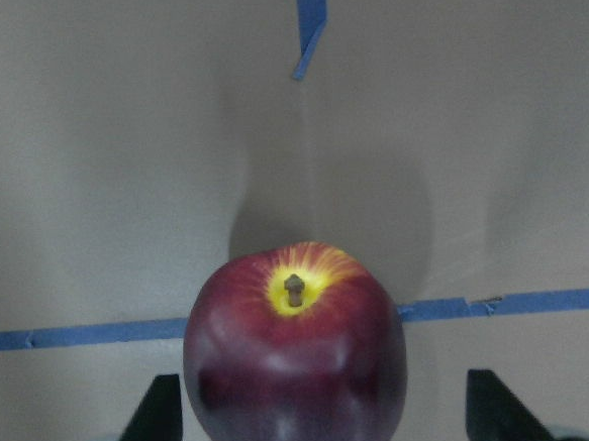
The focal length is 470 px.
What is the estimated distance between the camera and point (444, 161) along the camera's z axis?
0.577 ft

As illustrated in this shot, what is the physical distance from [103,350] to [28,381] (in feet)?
0.140

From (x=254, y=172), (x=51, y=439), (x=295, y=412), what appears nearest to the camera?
(x=295, y=412)

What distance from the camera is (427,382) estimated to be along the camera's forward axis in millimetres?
212

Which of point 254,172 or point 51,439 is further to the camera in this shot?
point 51,439

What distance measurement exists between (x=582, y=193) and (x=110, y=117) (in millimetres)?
179

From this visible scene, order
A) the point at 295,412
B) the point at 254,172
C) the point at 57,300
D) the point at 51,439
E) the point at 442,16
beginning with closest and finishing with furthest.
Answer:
the point at 295,412 → the point at 442,16 → the point at 254,172 → the point at 57,300 → the point at 51,439

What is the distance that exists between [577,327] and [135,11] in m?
0.213

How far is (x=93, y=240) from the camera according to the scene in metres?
0.191

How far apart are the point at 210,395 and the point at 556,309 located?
0.145 metres

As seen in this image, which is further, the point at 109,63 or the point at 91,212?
the point at 91,212

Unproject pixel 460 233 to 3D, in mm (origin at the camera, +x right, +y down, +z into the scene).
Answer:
(65, 5, 186)

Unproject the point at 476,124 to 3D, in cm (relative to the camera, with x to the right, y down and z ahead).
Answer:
(6.6, -3.5, 17.1)

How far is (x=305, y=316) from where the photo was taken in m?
0.140

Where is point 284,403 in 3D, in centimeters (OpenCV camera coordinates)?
(-0.3, 5.2, 13.5)

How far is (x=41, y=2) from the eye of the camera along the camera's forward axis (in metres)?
0.159

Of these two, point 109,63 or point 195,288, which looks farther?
point 195,288

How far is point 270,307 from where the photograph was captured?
5.65 inches

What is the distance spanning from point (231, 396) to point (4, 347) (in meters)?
0.135

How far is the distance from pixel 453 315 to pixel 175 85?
144mm

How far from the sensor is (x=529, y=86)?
0.543ft

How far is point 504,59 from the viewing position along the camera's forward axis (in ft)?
0.533

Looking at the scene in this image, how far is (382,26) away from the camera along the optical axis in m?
0.160
